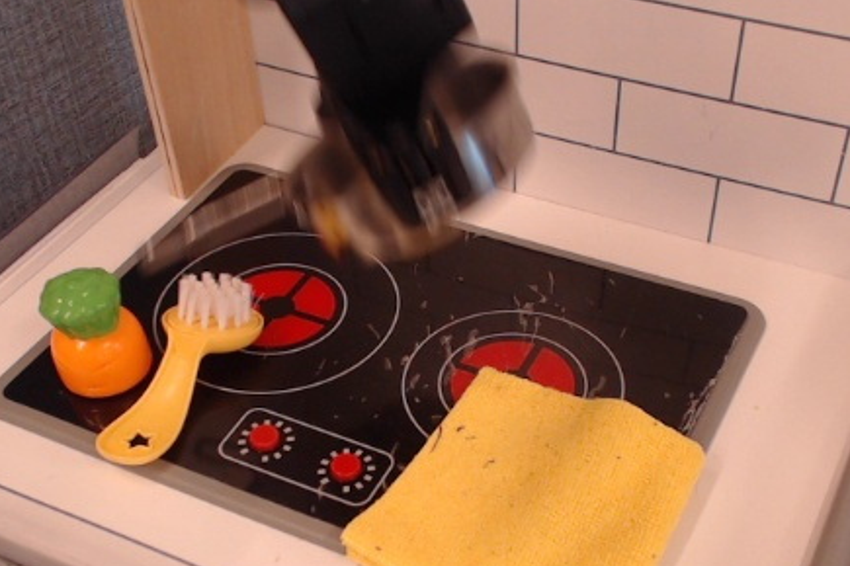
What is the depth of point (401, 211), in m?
0.388
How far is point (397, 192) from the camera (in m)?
0.379
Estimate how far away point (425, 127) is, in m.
0.336
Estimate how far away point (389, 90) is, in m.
0.351
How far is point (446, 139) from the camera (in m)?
0.372
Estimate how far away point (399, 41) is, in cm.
35.1
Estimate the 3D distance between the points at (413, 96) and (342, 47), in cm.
2.5
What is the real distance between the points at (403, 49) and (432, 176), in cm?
4.0
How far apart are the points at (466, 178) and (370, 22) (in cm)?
6.5
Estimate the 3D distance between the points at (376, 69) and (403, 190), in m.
0.048
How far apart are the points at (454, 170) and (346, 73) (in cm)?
5.0
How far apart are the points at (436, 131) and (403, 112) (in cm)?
2.7
